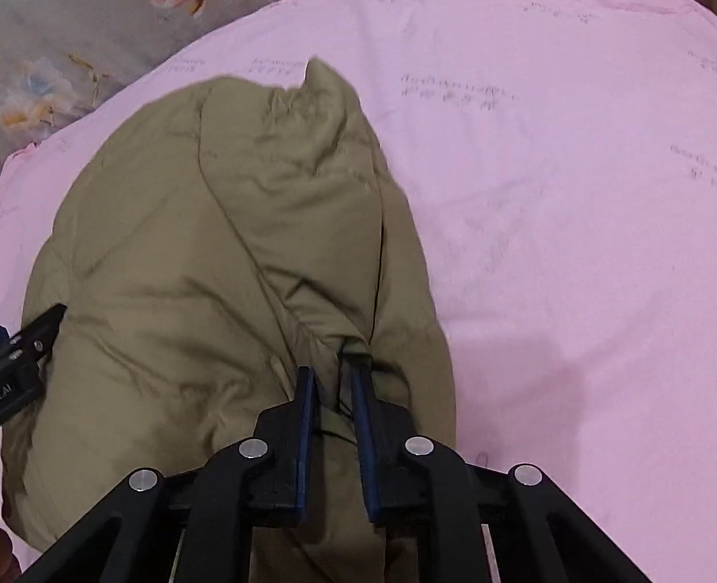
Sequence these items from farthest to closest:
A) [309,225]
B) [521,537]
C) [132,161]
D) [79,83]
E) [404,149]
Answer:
1. [79,83]
2. [404,149]
3. [132,161]
4. [309,225]
5. [521,537]

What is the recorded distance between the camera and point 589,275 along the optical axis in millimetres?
135

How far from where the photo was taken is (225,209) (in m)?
0.136

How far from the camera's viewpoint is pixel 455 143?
0.661 feet

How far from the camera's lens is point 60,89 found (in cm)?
48.4

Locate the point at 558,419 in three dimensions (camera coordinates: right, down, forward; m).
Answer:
(0.076, 0.047, 0.113)

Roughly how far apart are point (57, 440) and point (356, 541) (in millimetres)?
113

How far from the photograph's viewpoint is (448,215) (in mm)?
174

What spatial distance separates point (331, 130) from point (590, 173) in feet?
0.463

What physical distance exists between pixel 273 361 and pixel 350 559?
0.242 ft

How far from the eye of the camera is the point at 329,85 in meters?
0.165

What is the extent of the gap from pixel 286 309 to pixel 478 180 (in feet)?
0.411

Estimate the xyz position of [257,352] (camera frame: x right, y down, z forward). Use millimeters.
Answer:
(-35, 21, 120)

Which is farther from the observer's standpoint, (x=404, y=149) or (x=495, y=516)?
(x=404, y=149)

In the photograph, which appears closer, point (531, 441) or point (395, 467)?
point (395, 467)

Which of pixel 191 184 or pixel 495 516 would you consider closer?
pixel 495 516

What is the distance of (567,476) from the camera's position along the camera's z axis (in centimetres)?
10.1

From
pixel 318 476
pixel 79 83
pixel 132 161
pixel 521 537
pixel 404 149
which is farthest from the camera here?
pixel 79 83

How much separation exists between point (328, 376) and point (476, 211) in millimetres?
109

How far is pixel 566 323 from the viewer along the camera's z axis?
0.424ft

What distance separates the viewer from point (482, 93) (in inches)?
8.68

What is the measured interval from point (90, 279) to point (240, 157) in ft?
0.288

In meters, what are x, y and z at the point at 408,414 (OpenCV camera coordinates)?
(0.014, 0.034, 0.094)
